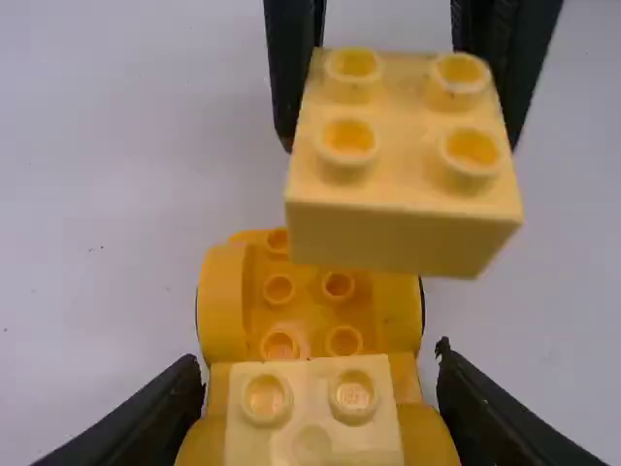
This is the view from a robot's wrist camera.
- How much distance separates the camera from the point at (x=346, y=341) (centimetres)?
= 9.2
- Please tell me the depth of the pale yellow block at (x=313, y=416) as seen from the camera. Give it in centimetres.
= 7.1
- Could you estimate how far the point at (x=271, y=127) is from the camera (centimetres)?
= 17.8
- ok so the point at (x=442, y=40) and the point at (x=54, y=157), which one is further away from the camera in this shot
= point at (x=442, y=40)
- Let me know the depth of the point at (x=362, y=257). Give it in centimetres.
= 5.9
